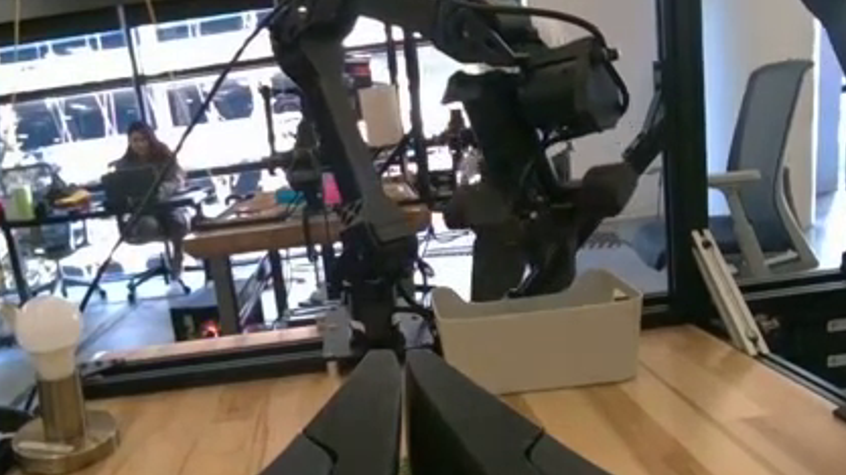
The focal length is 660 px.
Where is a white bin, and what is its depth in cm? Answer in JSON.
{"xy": [534, 344], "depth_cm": 62.0}
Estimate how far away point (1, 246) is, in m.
3.98
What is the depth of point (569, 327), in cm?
61.4
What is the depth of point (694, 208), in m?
0.72
